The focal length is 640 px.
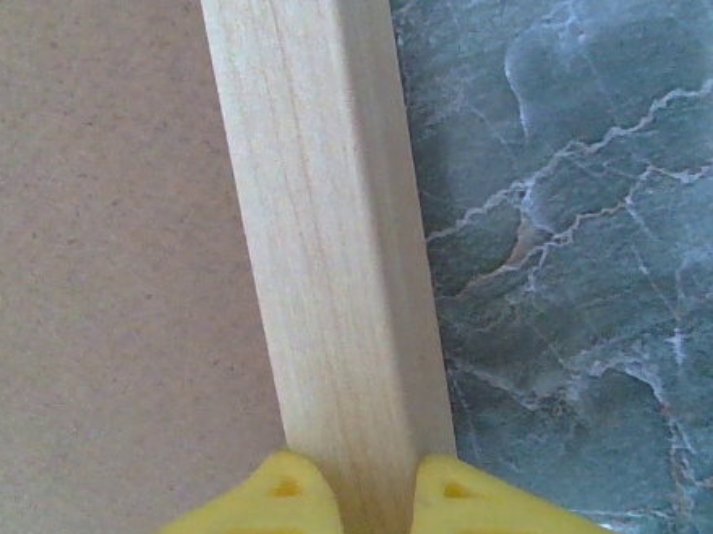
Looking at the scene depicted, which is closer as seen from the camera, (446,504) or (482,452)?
(446,504)

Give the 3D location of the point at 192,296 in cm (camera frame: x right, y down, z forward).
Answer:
(-3.0, 0.5, 11.8)

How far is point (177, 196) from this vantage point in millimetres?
114

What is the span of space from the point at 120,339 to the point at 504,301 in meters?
0.073

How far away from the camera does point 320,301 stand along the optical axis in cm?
8.7

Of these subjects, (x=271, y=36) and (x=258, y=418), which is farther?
(x=258, y=418)

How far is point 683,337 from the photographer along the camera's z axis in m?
0.094

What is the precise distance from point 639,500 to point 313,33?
8.8 centimetres

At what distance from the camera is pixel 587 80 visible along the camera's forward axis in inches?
3.56

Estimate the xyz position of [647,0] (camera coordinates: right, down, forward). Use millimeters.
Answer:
(41, -37, 86)

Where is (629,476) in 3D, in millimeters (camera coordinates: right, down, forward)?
(45, 34, 102)

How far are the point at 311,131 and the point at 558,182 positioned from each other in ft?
0.128

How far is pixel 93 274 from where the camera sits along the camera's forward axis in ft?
0.404

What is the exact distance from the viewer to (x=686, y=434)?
9.7 centimetres

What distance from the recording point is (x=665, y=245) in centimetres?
9.2

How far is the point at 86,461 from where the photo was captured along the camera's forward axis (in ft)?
0.441

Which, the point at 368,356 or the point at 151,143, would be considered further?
the point at 151,143

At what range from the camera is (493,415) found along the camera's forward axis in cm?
10.7

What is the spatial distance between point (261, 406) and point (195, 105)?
55 millimetres

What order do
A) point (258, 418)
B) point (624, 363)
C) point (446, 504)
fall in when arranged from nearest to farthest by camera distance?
point (446, 504) → point (624, 363) → point (258, 418)

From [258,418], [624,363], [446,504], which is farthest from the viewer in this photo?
[258,418]

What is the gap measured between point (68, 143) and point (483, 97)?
7.6 cm
